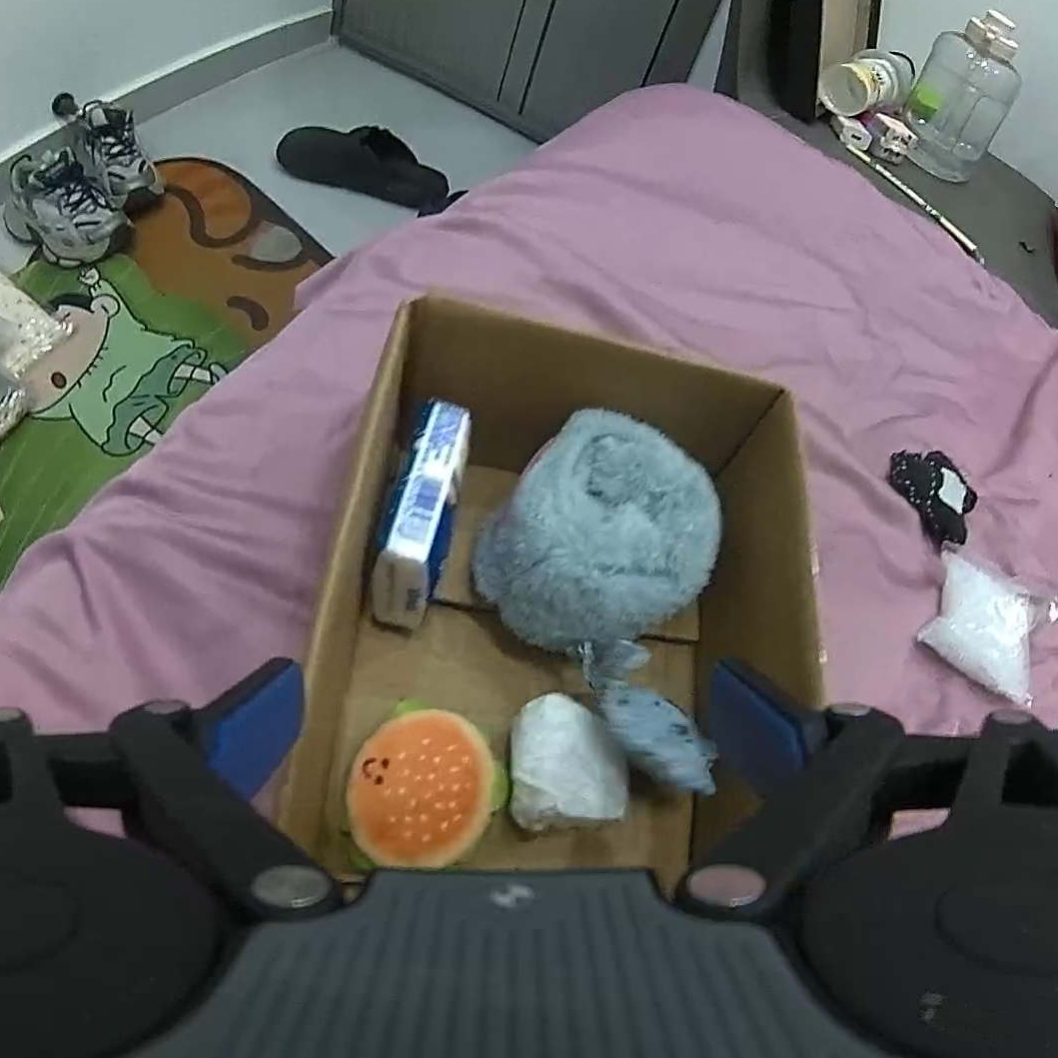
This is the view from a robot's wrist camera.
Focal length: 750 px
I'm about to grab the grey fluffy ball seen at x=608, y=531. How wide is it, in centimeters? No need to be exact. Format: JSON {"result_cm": 7}
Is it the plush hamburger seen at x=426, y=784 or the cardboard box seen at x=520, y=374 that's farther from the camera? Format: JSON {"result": "cardboard box"}
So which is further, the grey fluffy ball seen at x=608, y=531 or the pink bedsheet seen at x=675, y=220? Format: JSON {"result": "pink bedsheet"}
